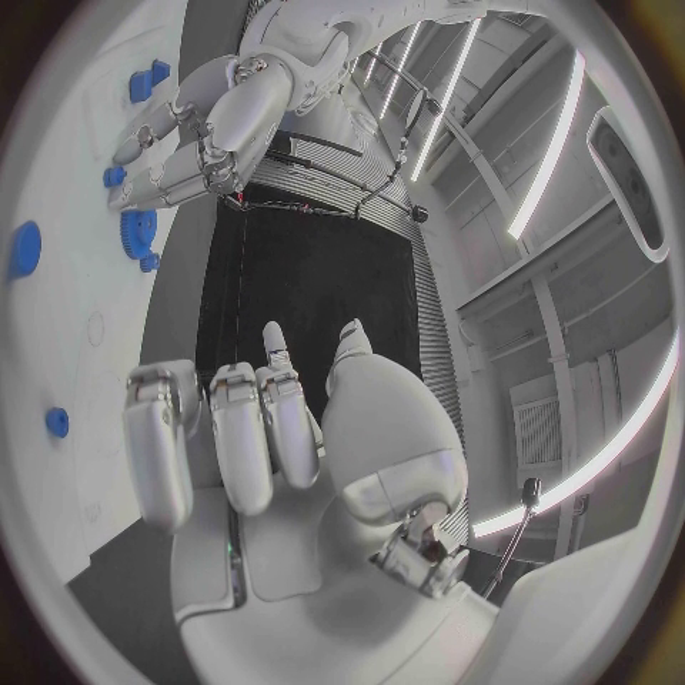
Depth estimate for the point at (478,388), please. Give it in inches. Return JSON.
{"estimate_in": 69.6}
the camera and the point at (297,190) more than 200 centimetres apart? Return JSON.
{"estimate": false}
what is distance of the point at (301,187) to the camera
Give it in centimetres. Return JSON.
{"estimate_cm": 102.2}
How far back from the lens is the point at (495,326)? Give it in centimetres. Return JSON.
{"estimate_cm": 186.0}
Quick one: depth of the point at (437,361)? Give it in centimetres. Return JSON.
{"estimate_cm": 148.9}
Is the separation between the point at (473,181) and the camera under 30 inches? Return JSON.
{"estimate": false}
